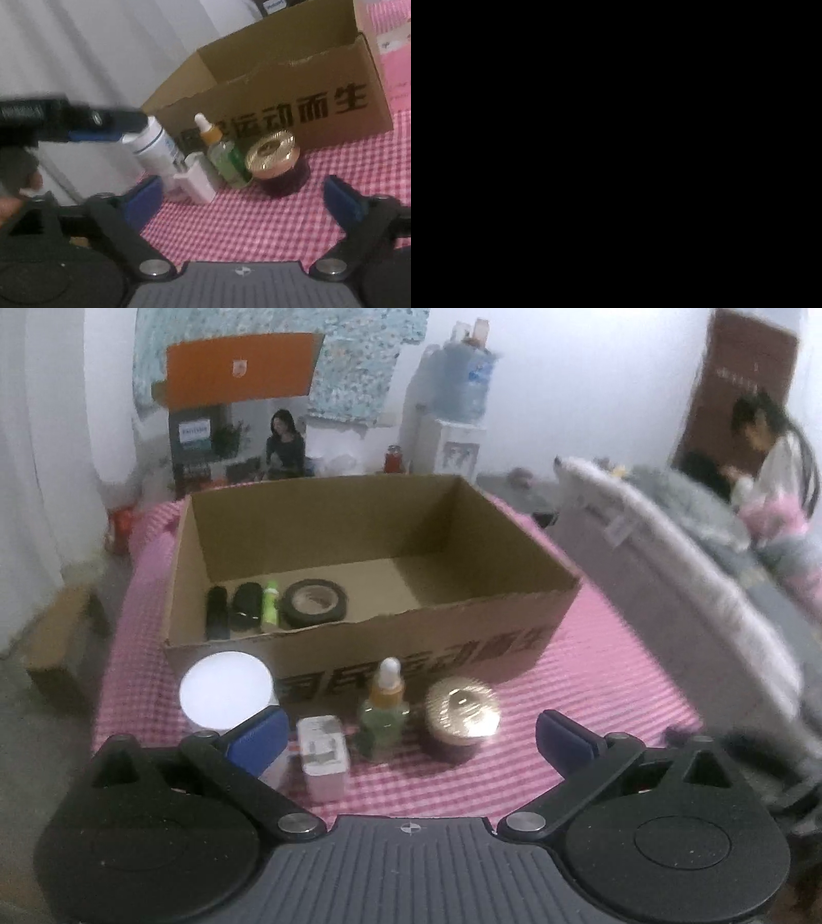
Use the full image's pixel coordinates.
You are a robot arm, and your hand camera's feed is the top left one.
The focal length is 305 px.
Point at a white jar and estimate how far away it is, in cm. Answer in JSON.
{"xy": [157, 151], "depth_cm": 35.0}
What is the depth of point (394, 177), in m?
0.24
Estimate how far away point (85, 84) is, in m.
1.23
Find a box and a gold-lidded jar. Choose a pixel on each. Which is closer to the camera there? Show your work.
Box: pixel (286, 110), depth ~ 31.2 cm
Gold-lidded jar: pixel (278, 160), depth ~ 28.2 cm
Compare the depths: 28.2 < 31.2
Closer: gold-lidded jar
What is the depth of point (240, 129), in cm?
34.8
